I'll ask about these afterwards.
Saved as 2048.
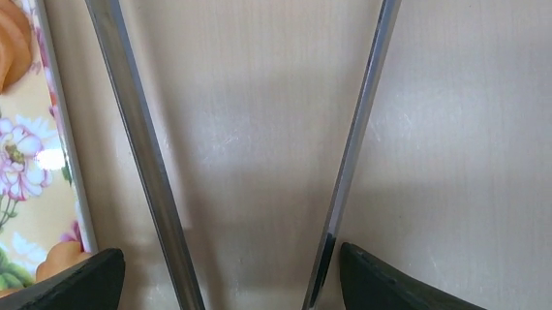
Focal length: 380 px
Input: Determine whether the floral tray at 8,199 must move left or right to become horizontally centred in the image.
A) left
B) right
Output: B)
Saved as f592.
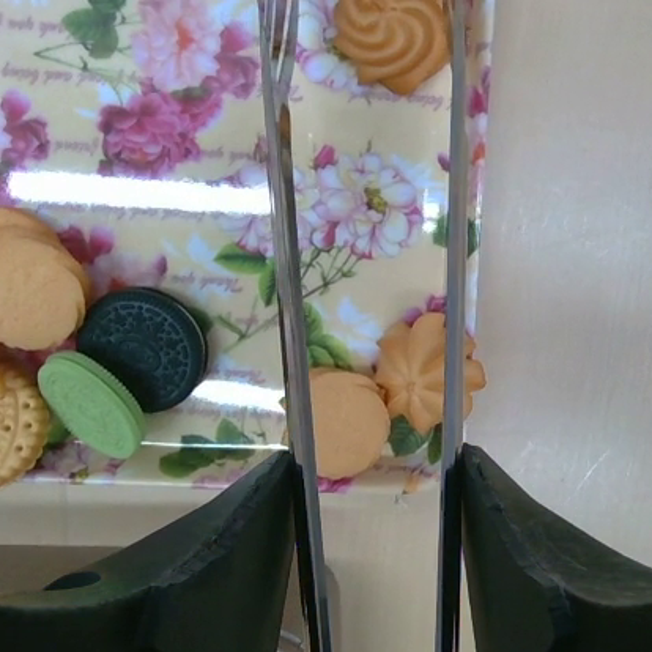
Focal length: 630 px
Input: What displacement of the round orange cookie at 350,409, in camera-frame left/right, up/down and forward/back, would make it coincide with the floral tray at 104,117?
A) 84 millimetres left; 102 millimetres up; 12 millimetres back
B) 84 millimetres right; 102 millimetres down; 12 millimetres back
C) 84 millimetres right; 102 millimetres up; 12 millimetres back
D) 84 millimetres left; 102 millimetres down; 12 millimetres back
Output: A)
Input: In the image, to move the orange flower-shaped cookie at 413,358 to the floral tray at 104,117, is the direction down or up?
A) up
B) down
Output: A)
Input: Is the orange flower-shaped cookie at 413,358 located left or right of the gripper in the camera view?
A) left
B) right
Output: B)
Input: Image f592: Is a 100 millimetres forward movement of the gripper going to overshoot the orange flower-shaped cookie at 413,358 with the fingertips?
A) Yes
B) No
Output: A)
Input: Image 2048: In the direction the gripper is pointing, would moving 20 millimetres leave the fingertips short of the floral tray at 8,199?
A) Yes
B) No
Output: A)
